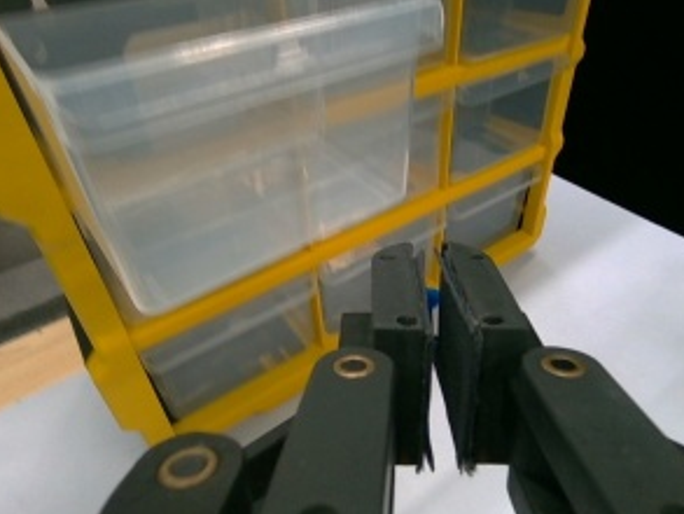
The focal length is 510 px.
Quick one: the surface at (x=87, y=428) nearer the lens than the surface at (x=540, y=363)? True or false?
false

